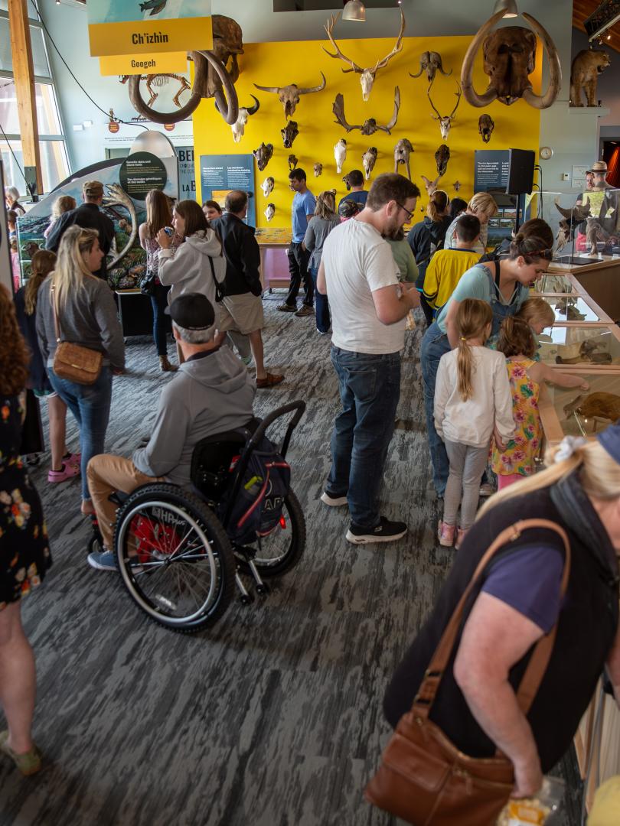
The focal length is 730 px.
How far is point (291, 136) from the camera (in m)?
10.27
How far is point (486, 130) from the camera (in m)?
9.87
